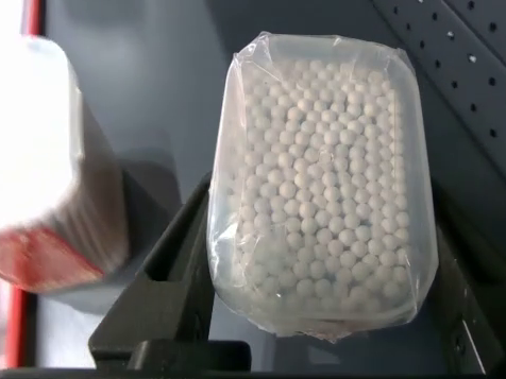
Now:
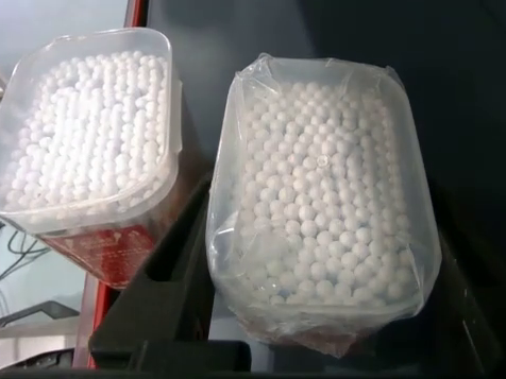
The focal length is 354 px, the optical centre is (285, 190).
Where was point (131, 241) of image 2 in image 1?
[40, 243]
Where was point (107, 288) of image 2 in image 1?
[23, 293]
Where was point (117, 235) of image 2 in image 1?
[23, 238]
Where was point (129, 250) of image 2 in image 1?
[39, 252]
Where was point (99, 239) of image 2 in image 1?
[4, 243]
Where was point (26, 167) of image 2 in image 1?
out of view
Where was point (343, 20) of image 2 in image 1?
[250, 20]
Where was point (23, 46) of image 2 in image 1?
out of view
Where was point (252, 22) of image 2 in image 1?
[161, 22]
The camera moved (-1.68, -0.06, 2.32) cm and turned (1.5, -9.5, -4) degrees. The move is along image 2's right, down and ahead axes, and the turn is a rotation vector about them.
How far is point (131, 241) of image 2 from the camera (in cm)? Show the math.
Same point in image 1: (40, 243)
Lens distortion: small
With the camera's turn undone = (40, 243) rotated by (-1.5, 9.5, 4) degrees = (115, 233)
Shift in x = 115 - 131 = -16 px
Pixels from centre = 115 - 285 = -170 px
Depth = (focal length * move right - pixels from centre * move ahead) / shift = (354 * (-1.68) - (-170) * 2.32) / (-16) = (-594.72 - (-394.4)) / (-16) = -200.32 / (-16) = 12.5 cm
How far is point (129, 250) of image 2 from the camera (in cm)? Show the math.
Same point in image 1: (39, 252)
Lens distortion: small
With the camera's turn undone = (39, 252) rotated by (-1.5, 9.5, 4) degrees = (113, 242)
Shift in x = 113 - 129 = -16 px
Pixels from centre = 113 - 285 = -172 px
Depth = (focal length * move right - pixels from centre * move ahead) / shift = (354 * (-1.68) - (-172) * 2.32) / (-16) = (-594.72 - (-399.04)) / (-16) = -195.68 / (-16) = 12.2 cm
